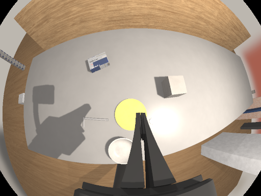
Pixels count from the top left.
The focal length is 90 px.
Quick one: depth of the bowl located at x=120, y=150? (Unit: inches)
About 10.1in.
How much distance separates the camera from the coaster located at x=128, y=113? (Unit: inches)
It's 11.0in away.
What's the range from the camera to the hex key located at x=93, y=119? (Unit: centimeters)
Depth: 26.9cm.
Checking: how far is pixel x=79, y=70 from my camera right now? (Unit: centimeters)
The depth is 30.3cm.
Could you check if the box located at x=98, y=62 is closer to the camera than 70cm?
Yes.
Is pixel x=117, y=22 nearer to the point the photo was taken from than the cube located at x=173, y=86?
No.
